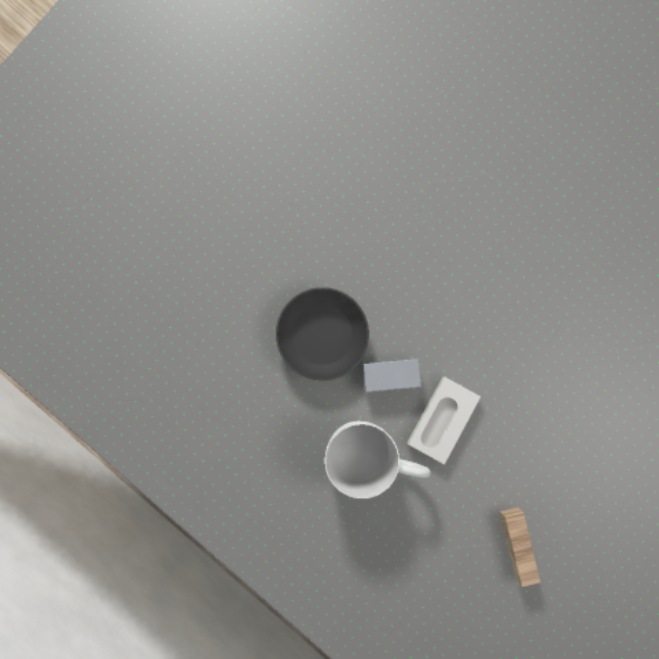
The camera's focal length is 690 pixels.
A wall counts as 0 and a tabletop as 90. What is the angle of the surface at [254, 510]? ~90°
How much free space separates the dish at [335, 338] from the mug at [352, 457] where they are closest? ~52 mm
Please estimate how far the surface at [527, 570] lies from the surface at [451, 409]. ~197 mm
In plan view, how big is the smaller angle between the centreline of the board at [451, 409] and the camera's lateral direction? ~61°
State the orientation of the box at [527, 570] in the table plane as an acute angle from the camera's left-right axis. ~77°
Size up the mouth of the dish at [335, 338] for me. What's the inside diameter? ~102 mm
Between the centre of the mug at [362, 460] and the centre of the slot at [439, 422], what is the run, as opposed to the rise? ~98 mm
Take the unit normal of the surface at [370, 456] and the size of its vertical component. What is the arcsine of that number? ~90°
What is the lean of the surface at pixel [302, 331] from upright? ~90°
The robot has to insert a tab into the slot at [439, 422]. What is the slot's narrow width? ~24 mm
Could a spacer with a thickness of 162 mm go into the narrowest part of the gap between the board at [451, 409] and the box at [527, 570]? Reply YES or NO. NO
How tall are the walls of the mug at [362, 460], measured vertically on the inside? ~69 mm
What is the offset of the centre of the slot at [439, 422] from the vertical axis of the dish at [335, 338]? ~169 mm
